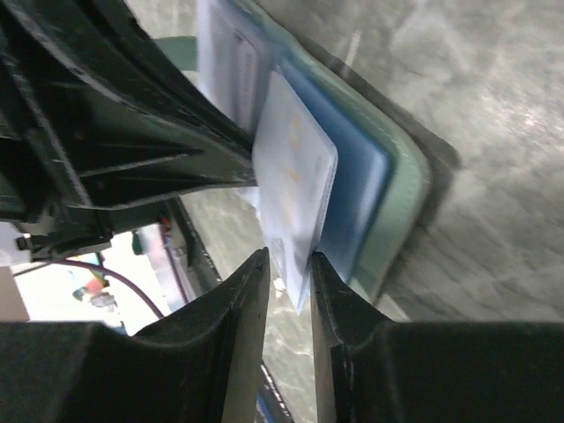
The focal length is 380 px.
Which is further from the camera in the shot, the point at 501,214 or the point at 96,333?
the point at 501,214

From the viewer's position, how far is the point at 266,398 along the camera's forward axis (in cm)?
34.4

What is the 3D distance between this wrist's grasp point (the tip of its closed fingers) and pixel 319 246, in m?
0.014

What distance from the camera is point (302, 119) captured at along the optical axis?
12.8 centimetres

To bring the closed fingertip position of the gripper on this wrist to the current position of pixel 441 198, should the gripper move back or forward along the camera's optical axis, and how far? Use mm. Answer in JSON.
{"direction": "back", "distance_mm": 45}

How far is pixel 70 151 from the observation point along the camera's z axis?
14.3 cm

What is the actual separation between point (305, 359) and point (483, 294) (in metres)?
0.156

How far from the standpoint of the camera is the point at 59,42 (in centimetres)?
10.9

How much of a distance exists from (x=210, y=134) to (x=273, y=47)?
0.042 metres

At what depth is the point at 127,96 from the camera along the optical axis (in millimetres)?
129

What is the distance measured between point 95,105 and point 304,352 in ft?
0.568

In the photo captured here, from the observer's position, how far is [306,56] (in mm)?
132

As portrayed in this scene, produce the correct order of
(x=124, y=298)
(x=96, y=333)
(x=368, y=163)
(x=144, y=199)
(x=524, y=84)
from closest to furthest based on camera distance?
(x=96, y=333), (x=524, y=84), (x=368, y=163), (x=144, y=199), (x=124, y=298)

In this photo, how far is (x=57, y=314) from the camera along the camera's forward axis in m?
3.103

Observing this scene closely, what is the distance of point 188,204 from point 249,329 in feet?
1.003

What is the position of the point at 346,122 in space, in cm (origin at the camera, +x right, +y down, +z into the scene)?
(2.0, -2.8, 11.7)

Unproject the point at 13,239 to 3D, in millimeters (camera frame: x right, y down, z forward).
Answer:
(-252, 26, 372)

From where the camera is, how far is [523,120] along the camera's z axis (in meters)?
0.079

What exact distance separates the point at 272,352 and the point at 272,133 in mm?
196

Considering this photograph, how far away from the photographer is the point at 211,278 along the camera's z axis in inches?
15.30

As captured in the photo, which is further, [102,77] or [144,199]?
[144,199]

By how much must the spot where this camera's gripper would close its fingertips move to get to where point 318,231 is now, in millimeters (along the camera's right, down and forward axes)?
(11, -11, -13)

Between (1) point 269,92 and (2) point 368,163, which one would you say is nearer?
(2) point 368,163

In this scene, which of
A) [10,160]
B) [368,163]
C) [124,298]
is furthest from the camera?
[124,298]

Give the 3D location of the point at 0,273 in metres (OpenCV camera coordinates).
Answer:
(-0.686, 0.152, 0.964)

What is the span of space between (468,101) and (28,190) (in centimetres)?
15.4

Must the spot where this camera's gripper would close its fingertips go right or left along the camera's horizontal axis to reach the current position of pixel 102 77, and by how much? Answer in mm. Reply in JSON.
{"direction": "left", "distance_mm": 59}
